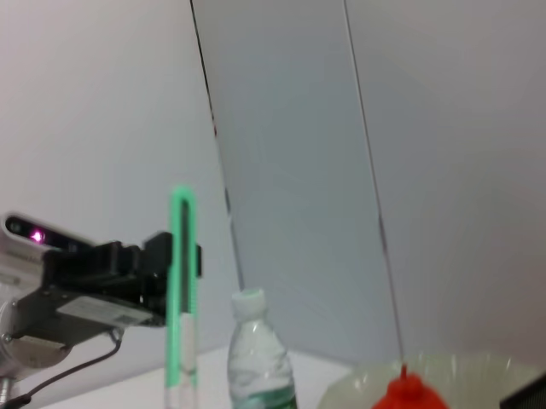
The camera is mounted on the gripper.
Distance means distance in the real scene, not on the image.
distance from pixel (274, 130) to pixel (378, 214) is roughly 25.2 cm
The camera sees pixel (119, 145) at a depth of 89.1 cm.
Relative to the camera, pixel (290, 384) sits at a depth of 45.8 cm.
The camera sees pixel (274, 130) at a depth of 83.3 cm.
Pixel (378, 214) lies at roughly 66.8 cm from the camera.
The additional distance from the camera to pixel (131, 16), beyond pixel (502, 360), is 39.0 cm.
